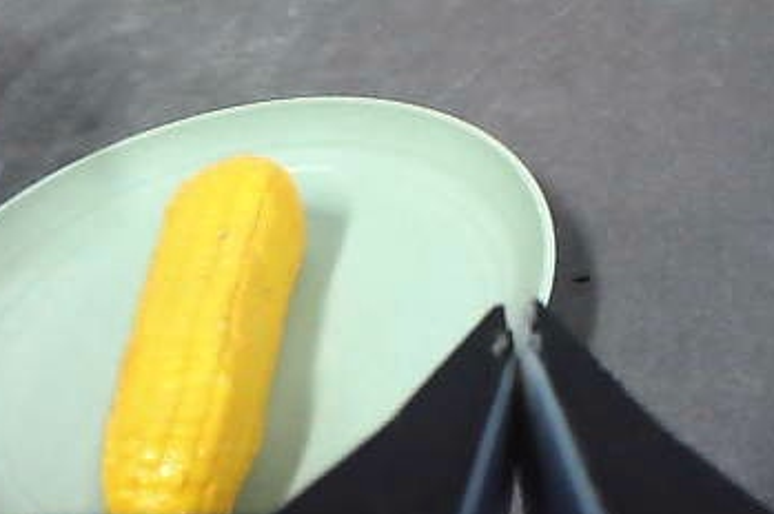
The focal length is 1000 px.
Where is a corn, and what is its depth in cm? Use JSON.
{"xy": [187, 417], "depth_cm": 23.7}
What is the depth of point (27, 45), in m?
0.503
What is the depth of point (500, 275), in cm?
30.6
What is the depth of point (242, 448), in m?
0.246
